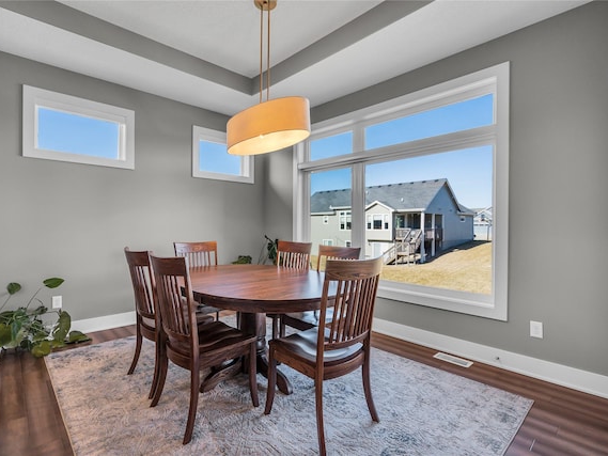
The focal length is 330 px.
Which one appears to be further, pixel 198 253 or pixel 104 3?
pixel 198 253

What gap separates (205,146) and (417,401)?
148 inches

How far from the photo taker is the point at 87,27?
2.67 m

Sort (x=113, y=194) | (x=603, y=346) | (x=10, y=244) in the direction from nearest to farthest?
1. (x=603, y=346)
2. (x=10, y=244)
3. (x=113, y=194)

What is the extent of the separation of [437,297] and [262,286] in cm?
184

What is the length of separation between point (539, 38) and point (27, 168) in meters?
4.45

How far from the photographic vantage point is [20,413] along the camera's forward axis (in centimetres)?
190

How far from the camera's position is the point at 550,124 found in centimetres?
250

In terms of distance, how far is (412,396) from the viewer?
87.1 inches

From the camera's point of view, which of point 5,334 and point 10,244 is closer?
point 5,334

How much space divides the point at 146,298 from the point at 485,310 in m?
2.63

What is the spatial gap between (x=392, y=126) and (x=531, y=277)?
1910 mm

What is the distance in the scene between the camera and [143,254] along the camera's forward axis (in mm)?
2045

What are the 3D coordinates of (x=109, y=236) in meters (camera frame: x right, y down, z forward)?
(-2.09, 0.09, 3.51)

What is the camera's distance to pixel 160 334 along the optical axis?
6.74 feet

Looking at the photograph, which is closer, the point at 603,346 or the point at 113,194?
the point at 603,346

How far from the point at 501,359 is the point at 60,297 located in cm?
401

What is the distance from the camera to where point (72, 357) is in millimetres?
2706

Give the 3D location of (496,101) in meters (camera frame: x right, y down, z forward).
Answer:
(1.57, -1.03, 2.78)

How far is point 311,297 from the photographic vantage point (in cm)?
181

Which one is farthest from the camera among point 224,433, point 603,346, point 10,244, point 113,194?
point 113,194

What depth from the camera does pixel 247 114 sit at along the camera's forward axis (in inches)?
85.4

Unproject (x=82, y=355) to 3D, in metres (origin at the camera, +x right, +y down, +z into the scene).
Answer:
(-1.88, 1.08, 2.75)
